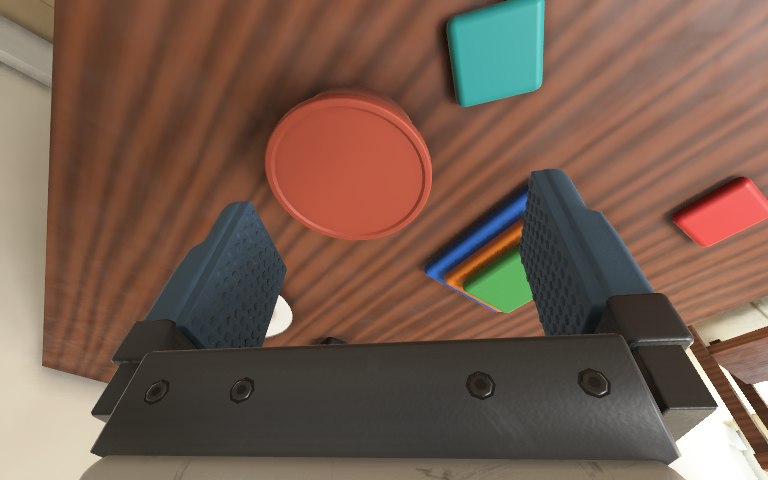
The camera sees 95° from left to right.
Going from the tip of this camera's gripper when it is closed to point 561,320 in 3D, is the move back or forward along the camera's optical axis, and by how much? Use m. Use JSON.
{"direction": "back", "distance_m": 0.037}

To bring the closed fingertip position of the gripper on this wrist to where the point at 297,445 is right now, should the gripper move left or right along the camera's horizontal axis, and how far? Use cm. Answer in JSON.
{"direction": "left", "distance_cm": 1.7}

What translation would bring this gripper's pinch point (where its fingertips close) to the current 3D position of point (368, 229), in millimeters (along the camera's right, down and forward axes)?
(-16, -4, 167)

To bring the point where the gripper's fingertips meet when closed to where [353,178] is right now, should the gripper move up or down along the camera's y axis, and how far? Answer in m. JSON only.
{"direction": "up", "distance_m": 0.041}

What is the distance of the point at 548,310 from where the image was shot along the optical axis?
0.103m

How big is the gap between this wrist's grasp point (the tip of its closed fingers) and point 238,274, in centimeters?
5.5

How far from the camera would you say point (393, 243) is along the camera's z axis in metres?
0.376

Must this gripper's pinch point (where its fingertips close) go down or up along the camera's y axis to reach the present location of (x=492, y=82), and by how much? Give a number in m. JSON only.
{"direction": "up", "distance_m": 0.104}

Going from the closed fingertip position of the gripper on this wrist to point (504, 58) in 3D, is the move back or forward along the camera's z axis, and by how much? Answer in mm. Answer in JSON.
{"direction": "forward", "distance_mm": 101}

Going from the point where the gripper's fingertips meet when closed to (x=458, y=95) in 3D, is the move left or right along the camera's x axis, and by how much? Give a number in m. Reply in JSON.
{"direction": "right", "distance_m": 0.051}

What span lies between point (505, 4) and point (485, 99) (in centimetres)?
5.7

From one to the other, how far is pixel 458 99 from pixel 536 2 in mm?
71

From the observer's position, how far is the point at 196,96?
27.5cm

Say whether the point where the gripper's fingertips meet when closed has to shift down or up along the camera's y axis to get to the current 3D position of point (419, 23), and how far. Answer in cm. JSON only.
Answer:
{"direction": "up", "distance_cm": 13.8}

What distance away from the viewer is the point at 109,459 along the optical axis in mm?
60

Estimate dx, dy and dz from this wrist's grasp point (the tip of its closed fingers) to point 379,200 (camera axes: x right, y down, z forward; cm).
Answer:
(-0.6, -2.6, 14.4)

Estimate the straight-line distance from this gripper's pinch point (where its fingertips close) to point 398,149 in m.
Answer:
0.127

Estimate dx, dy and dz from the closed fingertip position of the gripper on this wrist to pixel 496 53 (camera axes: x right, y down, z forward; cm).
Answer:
(7.1, -11.7, 9.9)

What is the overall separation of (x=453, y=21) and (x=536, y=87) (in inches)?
2.91

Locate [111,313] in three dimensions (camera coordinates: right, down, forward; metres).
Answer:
(-0.391, 0.106, 0.504)
